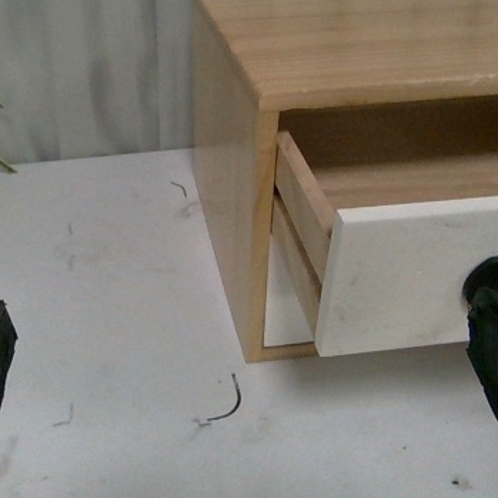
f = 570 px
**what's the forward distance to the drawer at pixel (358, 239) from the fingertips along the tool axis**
The drawer at pixel (358, 239): 9.8 cm.

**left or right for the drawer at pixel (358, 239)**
Right, as far as I can tell.

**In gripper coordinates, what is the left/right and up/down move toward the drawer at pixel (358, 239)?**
Shift 6.2 cm to the right and 6.0 cm down.

